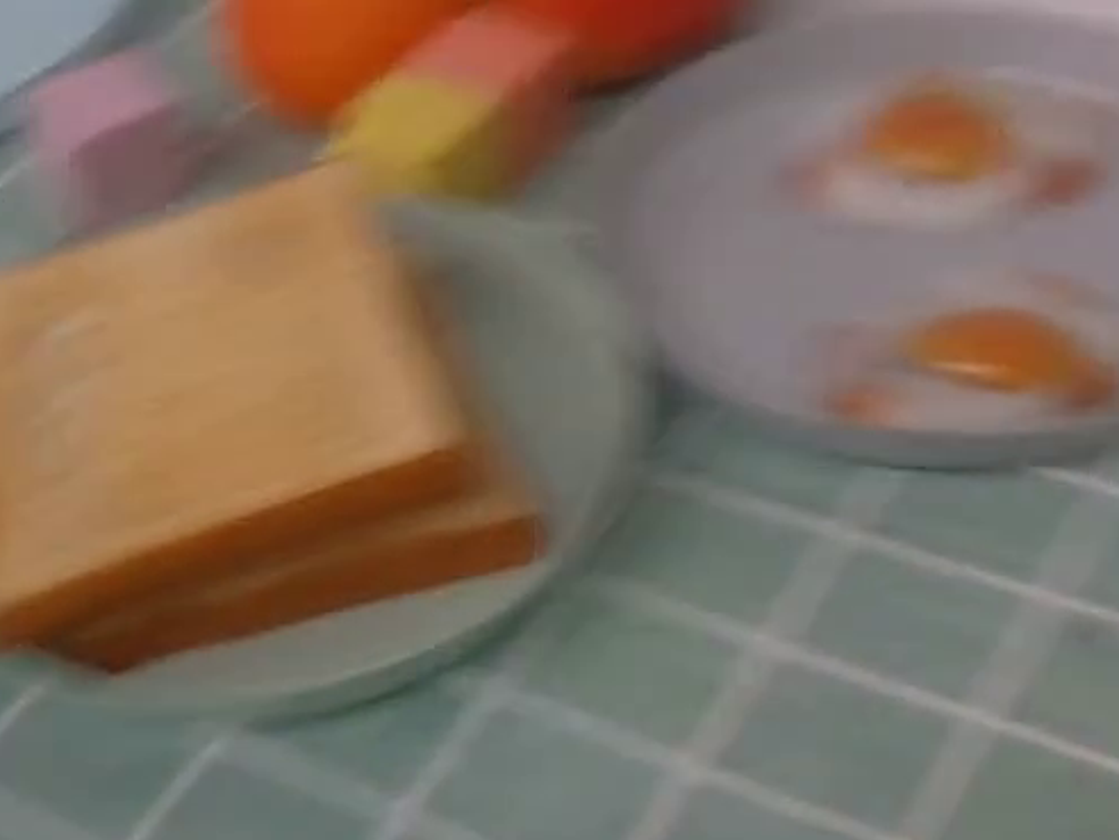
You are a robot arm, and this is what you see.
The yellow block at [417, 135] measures 45 millimetres across.
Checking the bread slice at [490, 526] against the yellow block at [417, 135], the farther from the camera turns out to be the yellow block.
